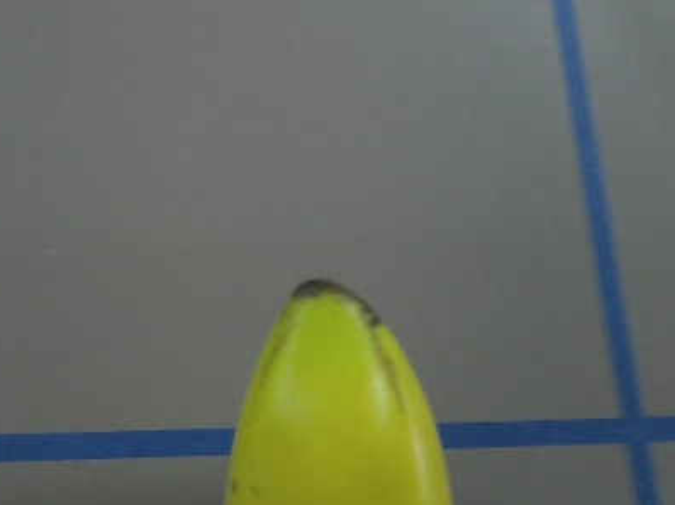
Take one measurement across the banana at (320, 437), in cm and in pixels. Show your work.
Actual size ≈ 3.7 cm
Opposite edges: (234, 437), (436, 437)
Size in pixels = 436 − 234 = 202 px
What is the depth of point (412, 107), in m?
0.361
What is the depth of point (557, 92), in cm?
37.3
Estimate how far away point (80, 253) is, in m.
0.323
